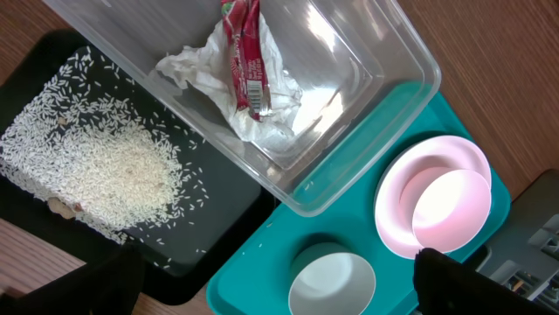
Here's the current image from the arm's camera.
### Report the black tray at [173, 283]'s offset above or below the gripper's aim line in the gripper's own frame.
down: 9.0 inches

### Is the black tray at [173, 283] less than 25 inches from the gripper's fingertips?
yes

